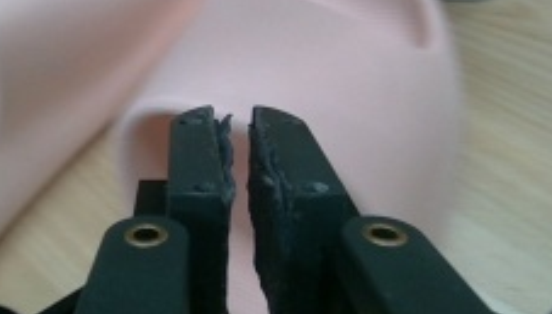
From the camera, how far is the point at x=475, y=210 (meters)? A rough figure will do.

0.20 meters

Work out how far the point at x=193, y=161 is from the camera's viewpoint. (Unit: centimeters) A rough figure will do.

8 centimeters

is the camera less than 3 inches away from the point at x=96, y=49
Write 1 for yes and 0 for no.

0

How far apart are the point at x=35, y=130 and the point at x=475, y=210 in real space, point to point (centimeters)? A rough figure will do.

17 centimeters

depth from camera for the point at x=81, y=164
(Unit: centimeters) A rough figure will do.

22 centimeters

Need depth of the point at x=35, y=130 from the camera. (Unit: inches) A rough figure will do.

8 inches

